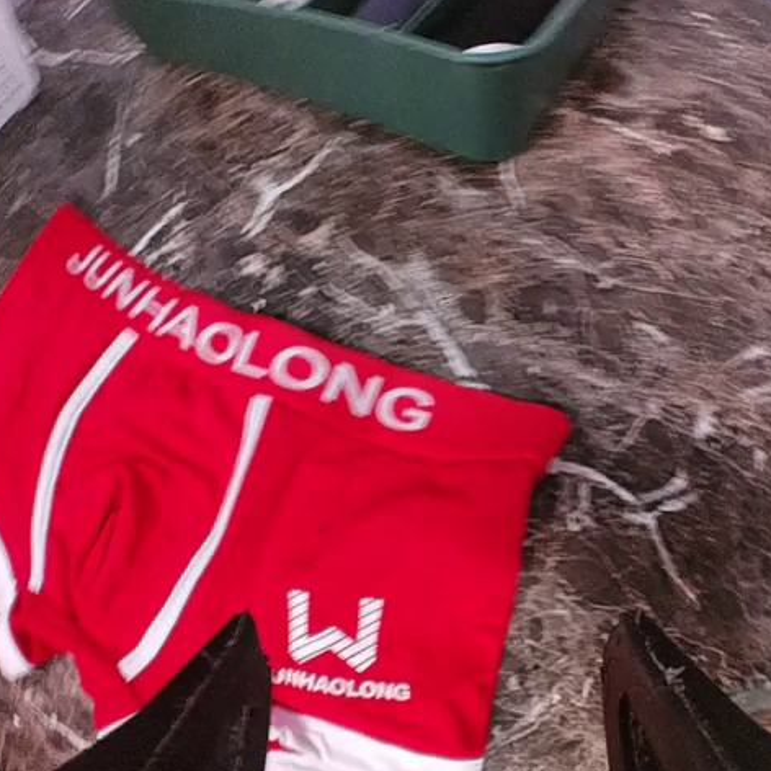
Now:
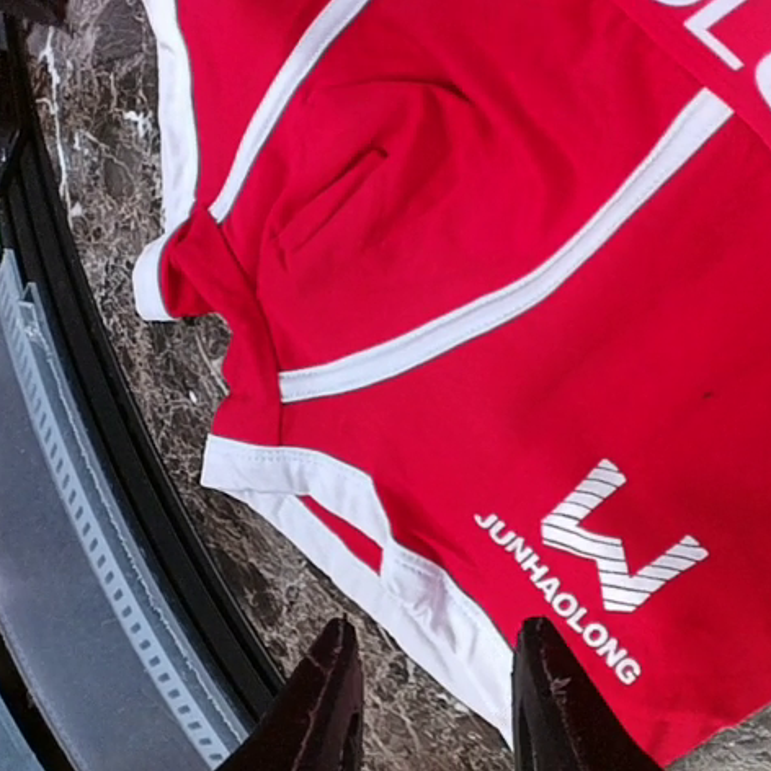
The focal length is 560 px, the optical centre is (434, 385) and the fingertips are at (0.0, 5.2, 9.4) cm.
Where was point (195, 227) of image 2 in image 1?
[23, 600]
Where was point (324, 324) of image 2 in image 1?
[127, 620]
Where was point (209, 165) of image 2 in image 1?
[17, 556]
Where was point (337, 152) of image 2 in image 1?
[93, 519]
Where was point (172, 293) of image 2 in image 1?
[25, 649]
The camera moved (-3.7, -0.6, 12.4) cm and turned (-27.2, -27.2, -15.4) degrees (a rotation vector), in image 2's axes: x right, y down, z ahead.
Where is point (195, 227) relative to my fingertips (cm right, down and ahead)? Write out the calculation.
In image 1: (23, 600)
Lens distortion: too large to triangulate
Estimated depth ≈ 18.0 cm
Right of the camera ≈ -8.4 cm
Down from the camera ≈ -5.6 cm
From the fingertips = (right, down, depth) − fingertips = (-8.4, -5.6, 18.0) − (0.0, 5.2, 9.4) = (-8.4, -10.8, 8.6) cm
If I closed now, would that point be between the fingertips? no
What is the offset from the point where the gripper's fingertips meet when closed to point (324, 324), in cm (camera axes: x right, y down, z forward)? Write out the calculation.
In image 1: (127, 620)
Lens distortion: too large to triangulate
Estimated depth ≈ 16.2 cm
Right of the camera = (x − centre x) × depth ÷ focal length = (324 − 434) × 16.2 ÷ 560 = -3.2 cm
Down from the camera = (y − centre y) × depth ÷ focal length = (324 − 385) × 16.2 ÷ 560 = -1.8 cm
From the fingertips = (right, down, depth) − fingertips = (-3.2, -1.8, 16.2) − (0.0, 5.2, 9.4) = (-3.2, -7.0, 6.8) cm
If I closed now, would that point be between the fingertips? no
